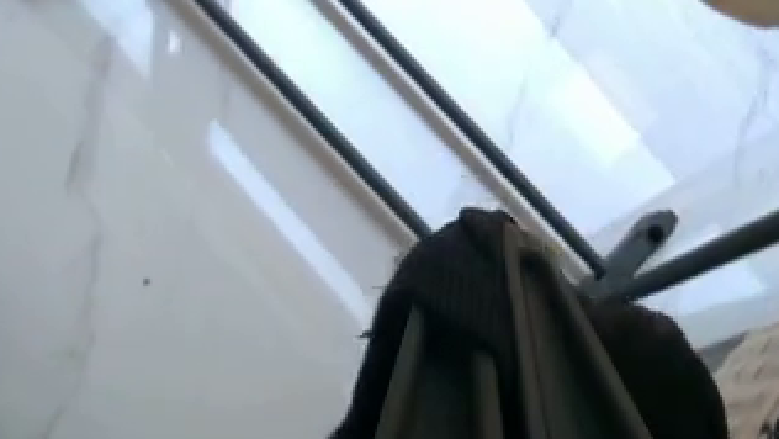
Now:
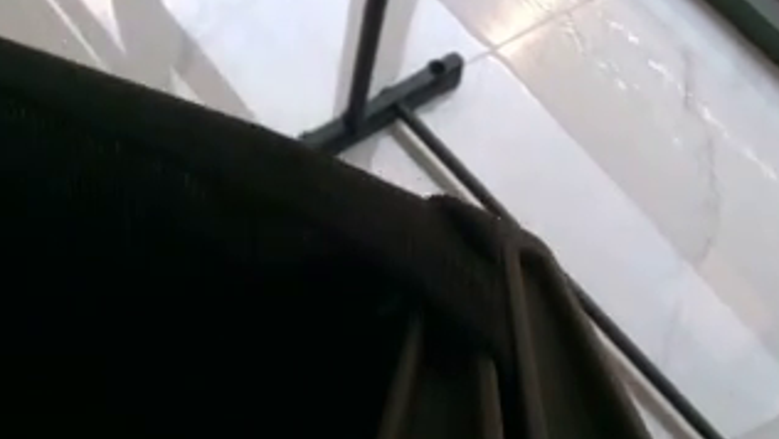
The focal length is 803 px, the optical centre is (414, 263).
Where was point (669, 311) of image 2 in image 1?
[515, 90]
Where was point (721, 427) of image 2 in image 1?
[560, 205]
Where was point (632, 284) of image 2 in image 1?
[478, 62]
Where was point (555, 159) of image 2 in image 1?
out of view
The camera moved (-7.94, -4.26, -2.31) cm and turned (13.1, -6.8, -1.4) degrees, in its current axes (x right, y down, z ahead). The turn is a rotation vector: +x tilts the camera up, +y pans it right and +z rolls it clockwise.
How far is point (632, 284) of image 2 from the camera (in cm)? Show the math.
In image 1: (478, 62)
Lens distortion: small
Corrected for the turn = (478, 62) rotated by (-13.1, 6.8, 1.4) degrees = (575, 251)
Disparity in x = 575 − 632 = -57 px
Pixels from centre = 575 − 414 = 161 px
Depth = (focal length × move right − pixels from centre × move ahead) / disparity = (803 × (-7.94) − 161 × (-2.31)) / (-57) = (-6375.82 − (-371.91)) / (-57) = -6003.91 / (-57) = 105.3 cm
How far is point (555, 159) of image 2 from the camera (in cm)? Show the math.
In image 1: out of view, so can't triangulate
Estimated depth ≈ 109.1 cm
